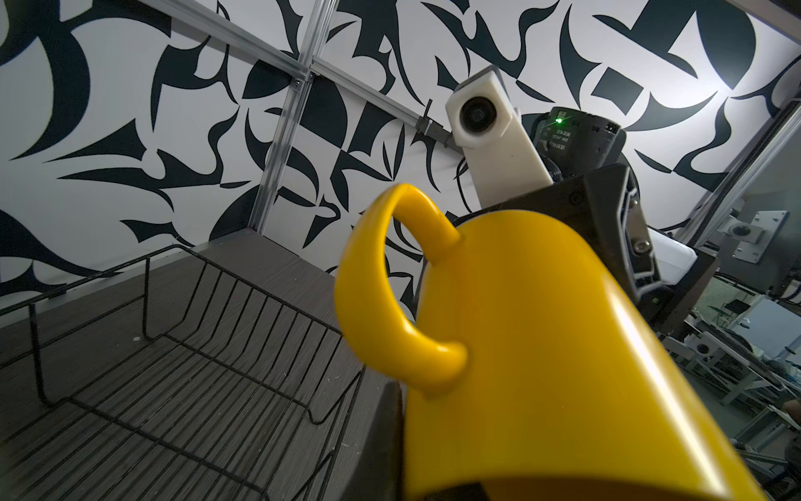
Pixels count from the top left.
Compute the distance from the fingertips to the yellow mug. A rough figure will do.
5 cm
